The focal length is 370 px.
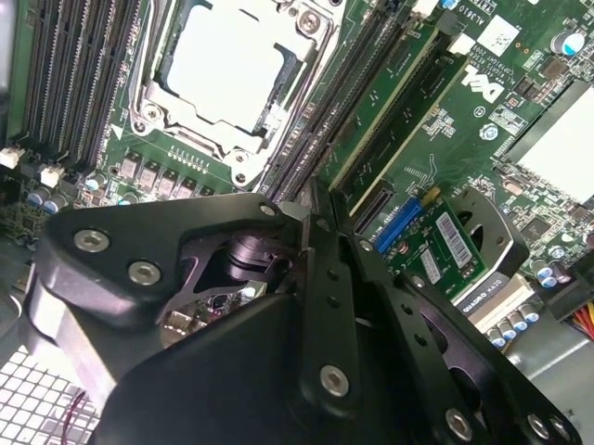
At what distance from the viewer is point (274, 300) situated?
0.288 ft

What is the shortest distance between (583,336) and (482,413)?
168 millimetres

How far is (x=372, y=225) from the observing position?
0.206m

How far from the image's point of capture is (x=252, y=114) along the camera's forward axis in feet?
0.560

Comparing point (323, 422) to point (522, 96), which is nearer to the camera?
point (323, 422)

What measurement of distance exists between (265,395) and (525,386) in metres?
0.069

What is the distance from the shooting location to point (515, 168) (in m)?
0.182

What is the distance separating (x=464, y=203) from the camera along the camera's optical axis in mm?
162

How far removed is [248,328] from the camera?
0.076m

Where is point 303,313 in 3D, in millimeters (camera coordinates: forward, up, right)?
(80, -21, 2)

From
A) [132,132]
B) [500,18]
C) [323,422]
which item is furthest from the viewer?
[132,132]

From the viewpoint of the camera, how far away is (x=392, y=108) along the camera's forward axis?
168 mm

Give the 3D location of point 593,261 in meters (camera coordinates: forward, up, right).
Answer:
(0.202, -0.023, 0.165)

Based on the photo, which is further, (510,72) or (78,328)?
(510,72)

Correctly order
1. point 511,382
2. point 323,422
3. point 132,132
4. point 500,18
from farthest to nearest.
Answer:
point 132,132 > point 500,18 > point 511,382 > point 323,422

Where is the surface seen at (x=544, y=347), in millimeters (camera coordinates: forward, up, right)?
(224, -79, 153)

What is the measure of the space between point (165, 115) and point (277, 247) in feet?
0.327

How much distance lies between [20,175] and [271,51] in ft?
0.521

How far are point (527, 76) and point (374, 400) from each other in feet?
0.516

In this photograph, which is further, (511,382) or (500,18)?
(500,18)

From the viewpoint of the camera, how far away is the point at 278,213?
12.2 cm

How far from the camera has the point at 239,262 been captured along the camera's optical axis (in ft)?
0.380

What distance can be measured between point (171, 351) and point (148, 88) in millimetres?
140
